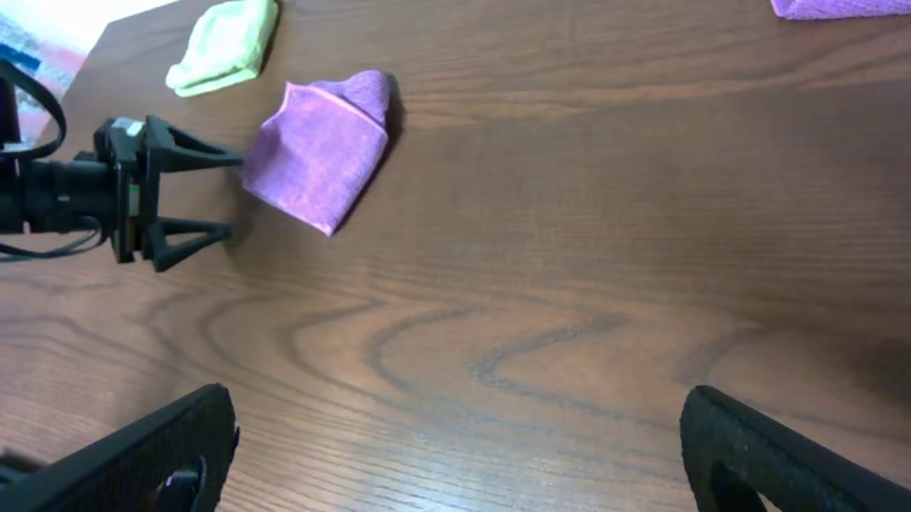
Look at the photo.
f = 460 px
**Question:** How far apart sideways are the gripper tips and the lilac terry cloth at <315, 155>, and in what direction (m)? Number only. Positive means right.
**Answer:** -0.134

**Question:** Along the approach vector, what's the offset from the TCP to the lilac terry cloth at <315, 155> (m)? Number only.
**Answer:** 0.372

